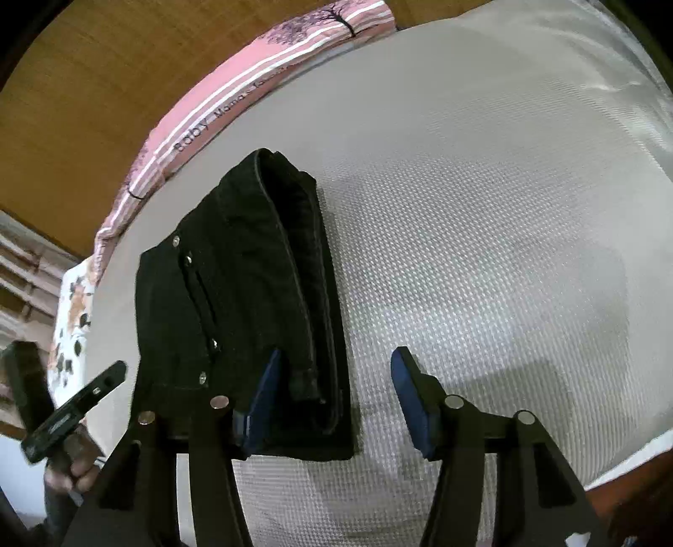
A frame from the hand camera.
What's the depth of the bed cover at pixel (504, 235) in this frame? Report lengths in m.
0.125 m

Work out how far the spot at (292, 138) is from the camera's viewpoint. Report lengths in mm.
260 mm

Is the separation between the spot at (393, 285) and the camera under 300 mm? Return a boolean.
true

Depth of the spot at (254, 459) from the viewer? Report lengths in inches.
5.8 in

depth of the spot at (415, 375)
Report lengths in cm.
9.3 cm

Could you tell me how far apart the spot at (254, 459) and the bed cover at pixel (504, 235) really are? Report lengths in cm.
21.8 cm

